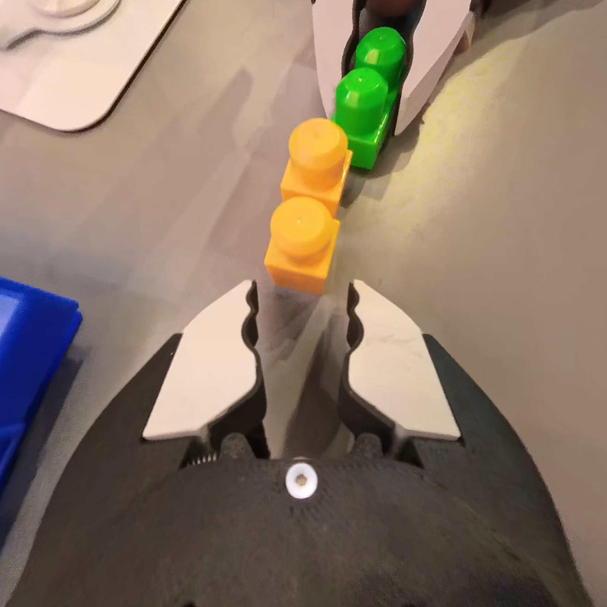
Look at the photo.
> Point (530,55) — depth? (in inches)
7.5 in.
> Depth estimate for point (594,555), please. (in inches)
5.0 in.
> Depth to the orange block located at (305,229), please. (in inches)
4.1 in.
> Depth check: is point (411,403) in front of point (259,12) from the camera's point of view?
Yes.
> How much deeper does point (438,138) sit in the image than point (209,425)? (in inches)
4.6 in.
